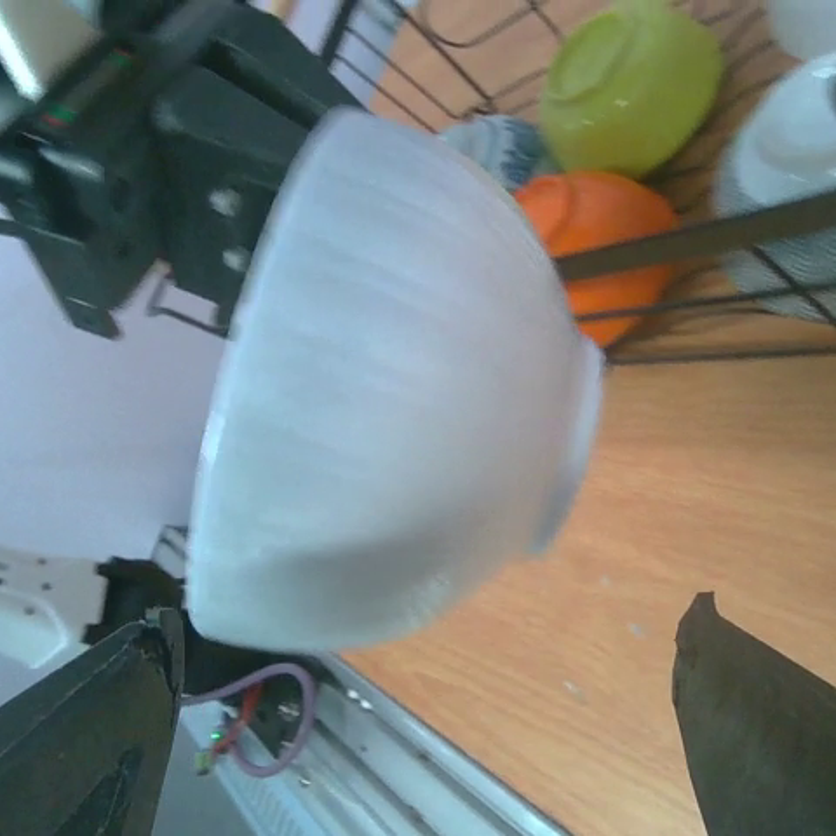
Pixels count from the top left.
**Is it the orange bowl at column 600, row 227 or the yellow-green bowl at column 634, row 79 that's closer to the gripper fingers?**
The orange bowl

**What's the along-axis gap between the gripper tips and the white bowl at column 391, row 384 in m?**
0.026 meters

**Which side of the fingers is the white bowl at column 391, row 384 on, and how far over in m?**
Left by 0.005 meters

**in the cam frame, jaws up or down toward the white bowl at column 391, row 384**
Up

